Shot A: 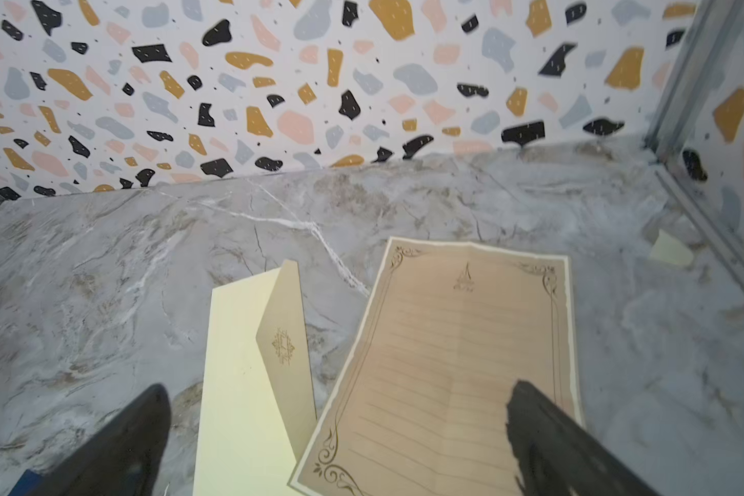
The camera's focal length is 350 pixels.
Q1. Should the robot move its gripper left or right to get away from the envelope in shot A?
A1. right

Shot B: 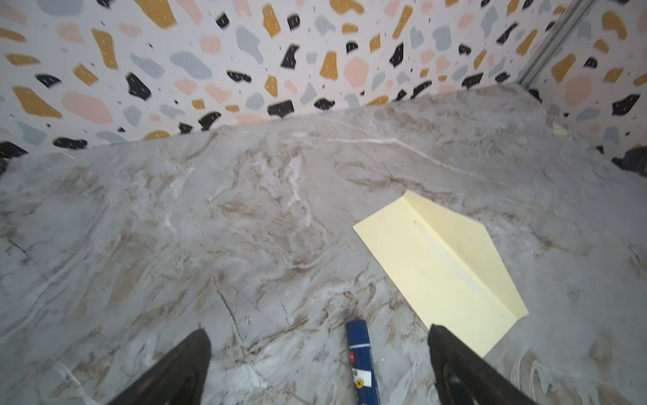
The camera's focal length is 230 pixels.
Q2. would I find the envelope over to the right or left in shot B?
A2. right

